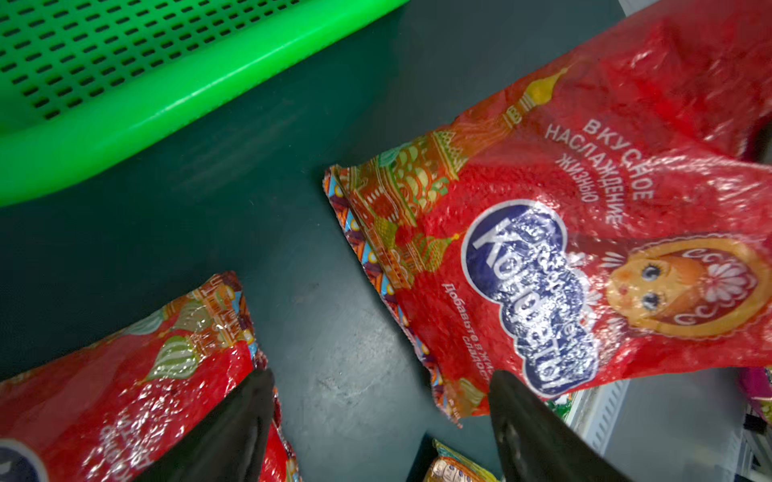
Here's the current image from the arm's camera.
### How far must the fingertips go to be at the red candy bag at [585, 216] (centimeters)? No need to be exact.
My estimate: 13 cm.

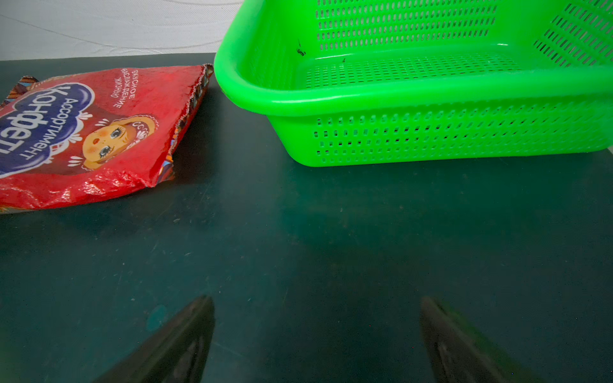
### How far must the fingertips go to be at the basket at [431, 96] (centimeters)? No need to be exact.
My estimate: 14 cm.

